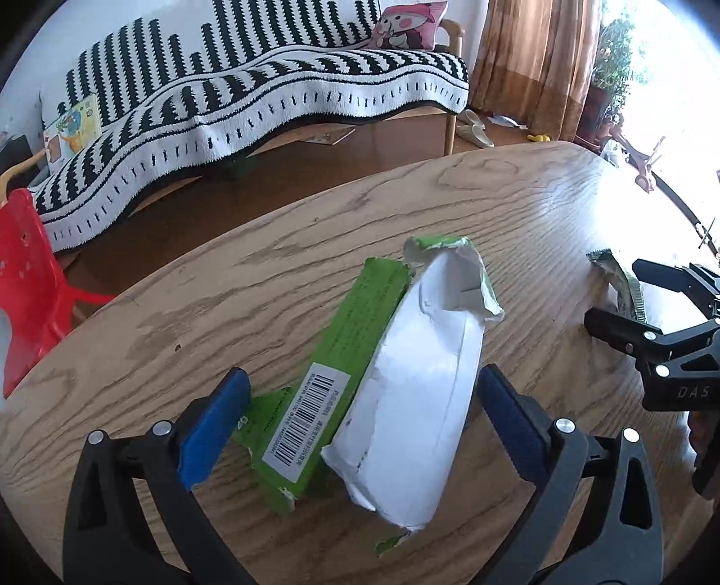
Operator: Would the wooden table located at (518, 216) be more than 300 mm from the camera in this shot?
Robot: No.
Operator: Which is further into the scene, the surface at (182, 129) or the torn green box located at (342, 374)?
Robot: surface at (182, 129)
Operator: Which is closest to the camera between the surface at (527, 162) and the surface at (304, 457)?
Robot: surface at (304, 457)
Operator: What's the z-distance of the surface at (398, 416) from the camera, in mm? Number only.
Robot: 72
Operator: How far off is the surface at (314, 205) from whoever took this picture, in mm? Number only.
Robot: 181
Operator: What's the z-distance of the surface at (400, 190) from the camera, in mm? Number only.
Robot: 192
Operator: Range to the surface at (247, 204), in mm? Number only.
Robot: 923
